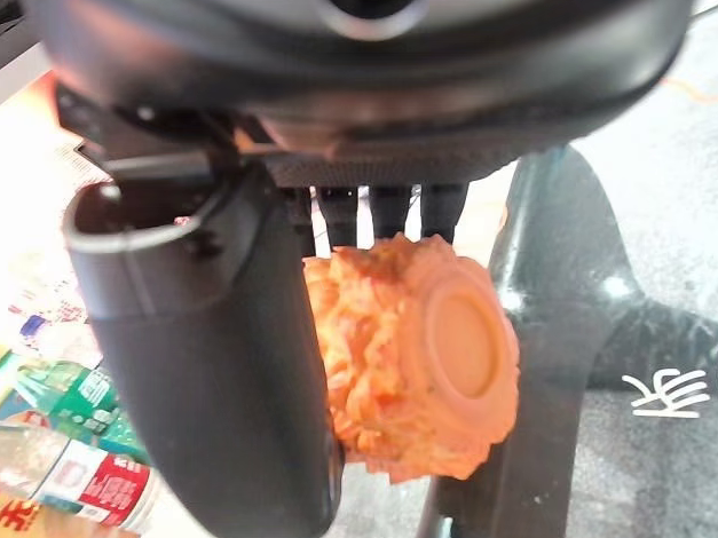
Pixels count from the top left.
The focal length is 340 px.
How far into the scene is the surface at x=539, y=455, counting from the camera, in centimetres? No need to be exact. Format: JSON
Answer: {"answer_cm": 14}
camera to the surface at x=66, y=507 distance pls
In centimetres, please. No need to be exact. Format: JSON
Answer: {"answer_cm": 29}
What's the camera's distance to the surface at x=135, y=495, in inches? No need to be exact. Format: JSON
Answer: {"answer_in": 13}
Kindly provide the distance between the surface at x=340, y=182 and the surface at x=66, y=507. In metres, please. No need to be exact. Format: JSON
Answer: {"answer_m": 0.40}
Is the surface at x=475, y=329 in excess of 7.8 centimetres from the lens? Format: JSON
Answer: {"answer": true}
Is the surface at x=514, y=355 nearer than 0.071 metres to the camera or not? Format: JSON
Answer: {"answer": false}
